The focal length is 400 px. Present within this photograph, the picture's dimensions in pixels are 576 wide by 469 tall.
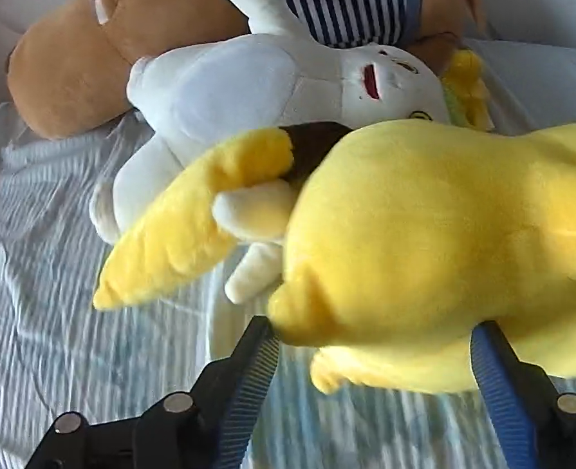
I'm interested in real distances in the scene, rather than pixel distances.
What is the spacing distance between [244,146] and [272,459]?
170 millimetres

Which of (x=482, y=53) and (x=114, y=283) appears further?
(x=482, y=53)

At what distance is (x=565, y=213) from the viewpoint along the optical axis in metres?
0.093

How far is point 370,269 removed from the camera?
0.338ft

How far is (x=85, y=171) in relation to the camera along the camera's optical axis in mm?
352

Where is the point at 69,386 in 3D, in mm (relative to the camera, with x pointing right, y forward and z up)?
(-163, 239, -107)

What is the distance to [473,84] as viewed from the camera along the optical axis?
0.316 m

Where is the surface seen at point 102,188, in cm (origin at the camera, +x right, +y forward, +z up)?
(-12.3, 23.8, 2.8)

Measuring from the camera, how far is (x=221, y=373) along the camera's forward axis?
89 millimetres

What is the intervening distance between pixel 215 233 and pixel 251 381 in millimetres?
77

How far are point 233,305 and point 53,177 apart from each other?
0.251 metres

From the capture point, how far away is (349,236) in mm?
106

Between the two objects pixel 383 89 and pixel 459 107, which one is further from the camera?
pixel 459 107

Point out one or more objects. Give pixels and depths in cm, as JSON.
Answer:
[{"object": "yellow plush", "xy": [473, 253], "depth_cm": 9.9}]

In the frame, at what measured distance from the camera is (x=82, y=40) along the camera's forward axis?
0.285m

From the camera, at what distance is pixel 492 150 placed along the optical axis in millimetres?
111

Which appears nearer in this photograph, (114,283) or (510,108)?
(114,283)
